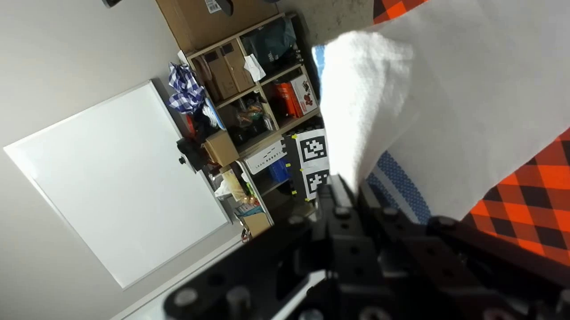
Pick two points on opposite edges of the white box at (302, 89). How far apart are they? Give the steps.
Physical span ~ 24.9 cm
Edge pixels: (297, 77), (311, 110)
Span in the image = sqrt((311 - 297)**2 + (110 - 77)**2) = 36 px
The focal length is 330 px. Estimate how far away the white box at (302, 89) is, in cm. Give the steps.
Depth = focal length * physical span / span in the image = 330 * 24.9 / 36 = 228.2 cm
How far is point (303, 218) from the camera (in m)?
0.12
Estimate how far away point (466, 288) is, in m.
0.08
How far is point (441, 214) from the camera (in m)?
0.19
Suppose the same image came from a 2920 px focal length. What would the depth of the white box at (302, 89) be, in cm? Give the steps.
Depth = focal length * physical span / span in the image = 2920 * 24.9 / 36 = 2019.7 cm
